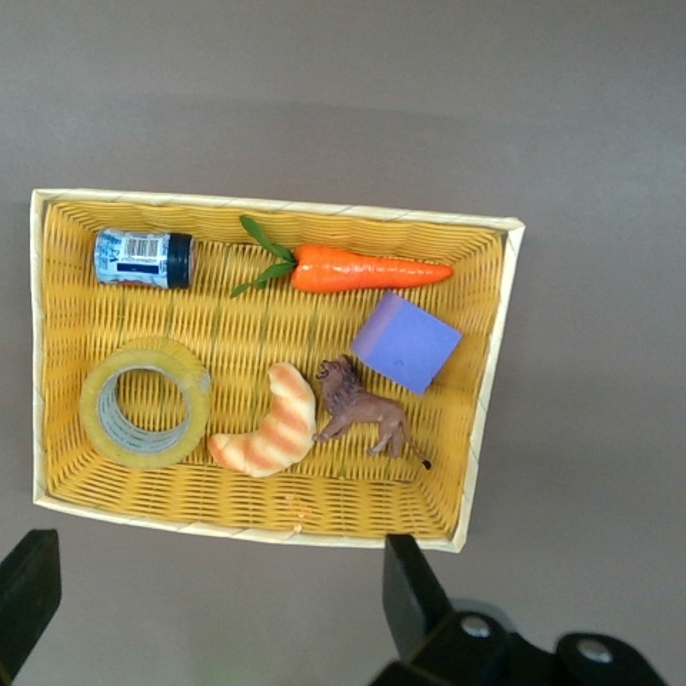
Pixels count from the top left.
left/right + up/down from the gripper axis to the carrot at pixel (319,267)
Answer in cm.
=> right 6.1 centimetres, up 8.9 centimetres
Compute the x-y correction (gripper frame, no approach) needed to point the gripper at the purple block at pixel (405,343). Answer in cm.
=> right 13.1 centimetres, up 2.7 centimetres
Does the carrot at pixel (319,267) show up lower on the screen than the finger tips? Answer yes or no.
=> no
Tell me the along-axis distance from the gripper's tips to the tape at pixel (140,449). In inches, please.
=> roughly 12.8 inches
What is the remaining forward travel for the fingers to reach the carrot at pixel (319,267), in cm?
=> roughly 31.5 centimetres
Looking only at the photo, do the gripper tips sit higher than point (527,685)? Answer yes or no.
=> yes
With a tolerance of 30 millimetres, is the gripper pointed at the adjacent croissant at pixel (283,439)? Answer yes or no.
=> no
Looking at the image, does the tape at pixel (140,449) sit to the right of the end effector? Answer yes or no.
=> no
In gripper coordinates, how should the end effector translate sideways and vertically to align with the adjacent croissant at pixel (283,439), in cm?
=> right 3.2 centimetres, down 6.4 centimetres
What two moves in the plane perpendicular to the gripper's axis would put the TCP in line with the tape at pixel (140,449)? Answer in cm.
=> left 9.6 centimetres, down 7.1 centimetres
